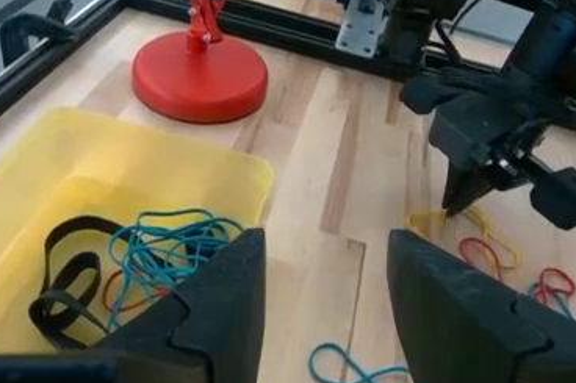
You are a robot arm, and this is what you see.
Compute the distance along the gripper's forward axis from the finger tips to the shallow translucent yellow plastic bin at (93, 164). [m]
0.310 m ahead.
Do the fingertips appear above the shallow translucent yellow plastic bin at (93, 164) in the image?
No.
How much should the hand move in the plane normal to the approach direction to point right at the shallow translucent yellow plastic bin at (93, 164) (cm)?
In gripper coordinates, pointing the fingers straight at the shallow translucent yellow plastic bin at (93, 164) calls for a shift of 17.4 cm left and 9.4 cm down.
